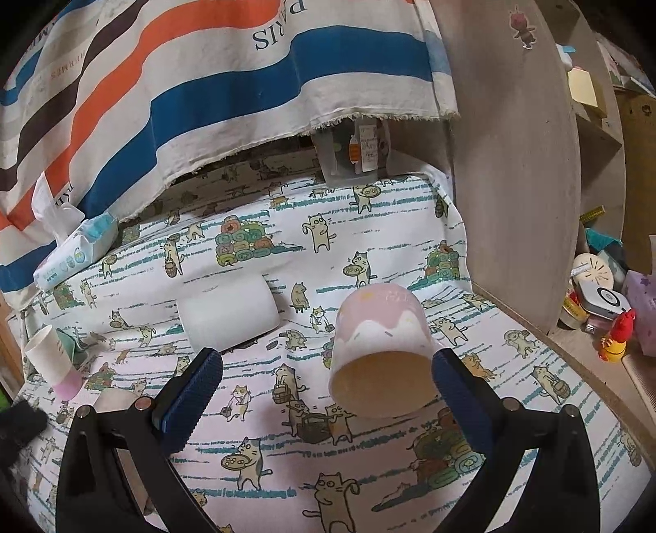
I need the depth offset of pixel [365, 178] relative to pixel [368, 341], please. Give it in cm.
14.8
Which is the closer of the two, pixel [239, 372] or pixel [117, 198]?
pixel [239, 372]
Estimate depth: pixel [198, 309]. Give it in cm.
24.9
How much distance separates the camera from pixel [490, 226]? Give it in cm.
26.8
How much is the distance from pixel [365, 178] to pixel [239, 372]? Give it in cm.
27.5
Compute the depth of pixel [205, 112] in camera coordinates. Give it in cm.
21.4
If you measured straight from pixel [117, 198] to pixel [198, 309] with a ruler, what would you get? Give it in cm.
27.4
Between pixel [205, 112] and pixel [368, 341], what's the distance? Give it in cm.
28.3
